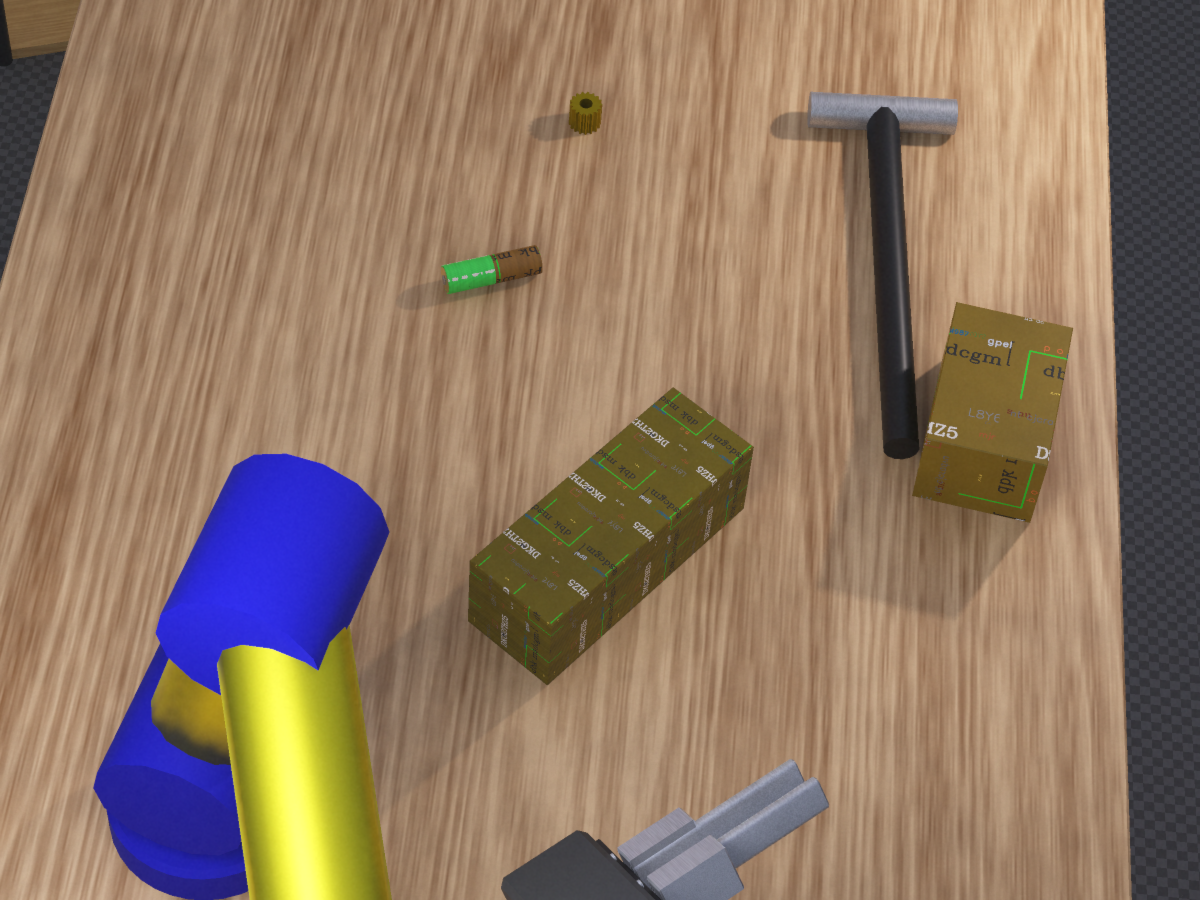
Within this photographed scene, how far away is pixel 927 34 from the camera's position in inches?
85.25

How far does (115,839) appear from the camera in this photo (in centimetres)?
168.8

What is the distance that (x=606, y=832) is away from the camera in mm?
1732

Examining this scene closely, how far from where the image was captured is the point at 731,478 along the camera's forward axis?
1831 millimetres

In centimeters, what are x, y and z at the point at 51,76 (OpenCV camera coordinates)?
(-66.4, -45.2, 336.9)

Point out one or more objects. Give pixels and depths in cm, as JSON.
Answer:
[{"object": "gear", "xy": [585, 113], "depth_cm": 206.7}, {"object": "box", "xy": [993, 412], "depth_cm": 186.2}]

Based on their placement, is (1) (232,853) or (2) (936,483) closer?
(1) (232,853)

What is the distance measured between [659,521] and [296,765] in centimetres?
42.7

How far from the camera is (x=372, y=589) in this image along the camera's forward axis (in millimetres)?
1830

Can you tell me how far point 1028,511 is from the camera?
74.05 inches

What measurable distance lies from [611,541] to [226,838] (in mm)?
319

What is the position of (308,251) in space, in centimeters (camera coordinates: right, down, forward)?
(-21.0, -14.3, 200.0)

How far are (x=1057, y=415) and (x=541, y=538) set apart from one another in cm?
40.5

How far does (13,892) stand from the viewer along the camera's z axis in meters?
1.686

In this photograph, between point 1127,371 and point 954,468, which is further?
point 1127,371

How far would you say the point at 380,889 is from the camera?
4.685ft

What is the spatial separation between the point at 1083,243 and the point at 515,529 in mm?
529

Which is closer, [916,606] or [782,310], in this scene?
[916,606]
